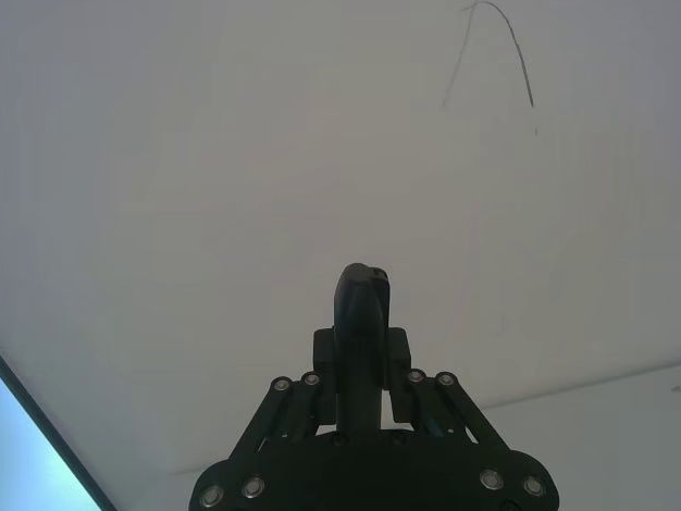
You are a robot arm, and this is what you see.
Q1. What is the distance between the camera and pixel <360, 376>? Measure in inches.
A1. 6.0

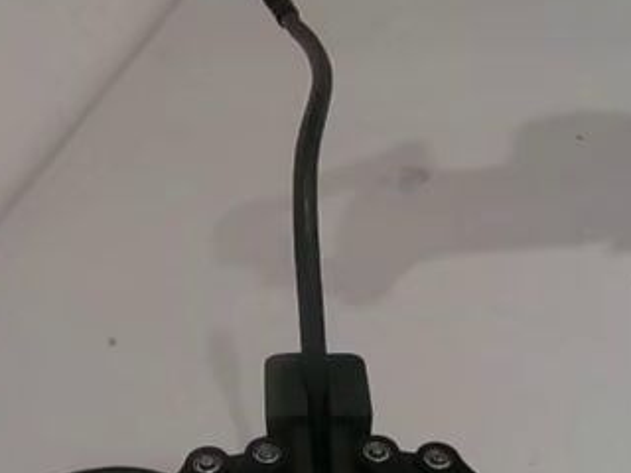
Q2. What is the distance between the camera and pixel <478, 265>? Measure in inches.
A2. 15.2

